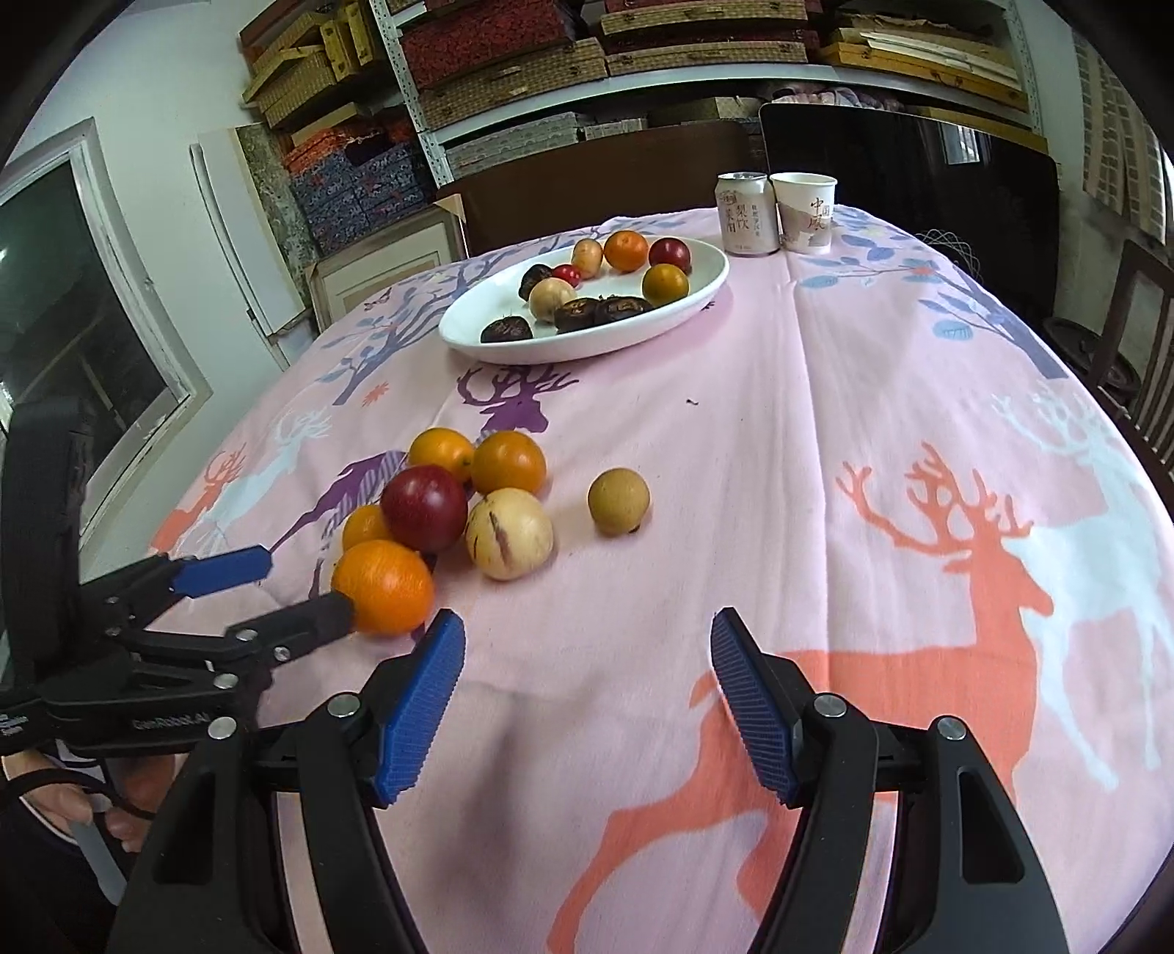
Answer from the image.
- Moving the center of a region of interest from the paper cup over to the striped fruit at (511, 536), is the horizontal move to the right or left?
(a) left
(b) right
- a
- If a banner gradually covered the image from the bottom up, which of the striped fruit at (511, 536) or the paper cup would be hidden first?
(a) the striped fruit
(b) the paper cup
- a
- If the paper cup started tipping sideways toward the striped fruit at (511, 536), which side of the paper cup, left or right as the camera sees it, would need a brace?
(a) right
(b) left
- b
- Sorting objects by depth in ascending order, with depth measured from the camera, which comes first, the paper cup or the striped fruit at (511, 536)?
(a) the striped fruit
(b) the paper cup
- a
